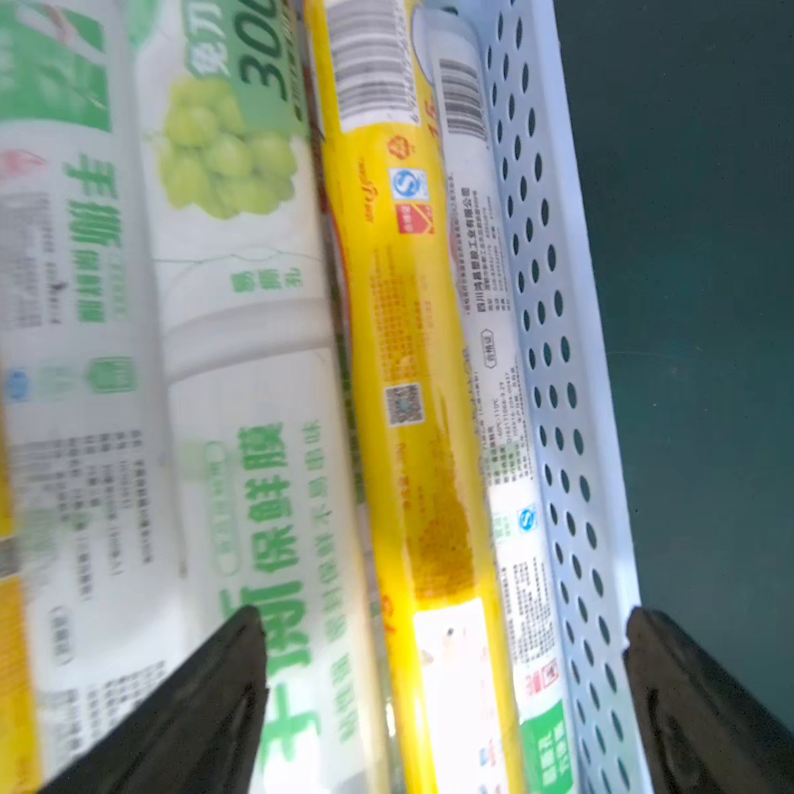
Operator here: in the gripper camera, should I jog up or down to aim at the yellow roll at column 381, row 147? Answer: up
Tell me the sideways offset of the yellow roll at column 381, row 147 relative to the end effector. Answer: left by 2.1 centimetres
What's the distance from my viewpoint to the yellow roll at column 381, row 147? Answer: 13.3 centimetres
